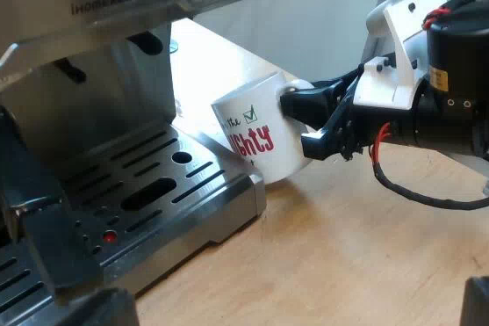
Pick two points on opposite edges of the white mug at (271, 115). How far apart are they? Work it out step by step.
Actual span ≈ 9.6 cm
Edges: (254, 81), (298, 170)
Span in pixels = √((298 - 254)² + (170 - 81)²) = 99 px
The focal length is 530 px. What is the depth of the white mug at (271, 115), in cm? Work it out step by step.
Distance from the camera = focal length · actual span / span in pixels = 530 · 9.6 / 99 = 51.4 cm
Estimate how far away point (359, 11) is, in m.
1.428
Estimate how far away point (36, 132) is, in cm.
42.3
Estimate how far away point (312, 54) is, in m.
1.578
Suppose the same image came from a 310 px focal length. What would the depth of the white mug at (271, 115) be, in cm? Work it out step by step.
Distance from the camera = focal length · actual span / span in pixels = 310 · 9.6 / 99 = 30.1 cm
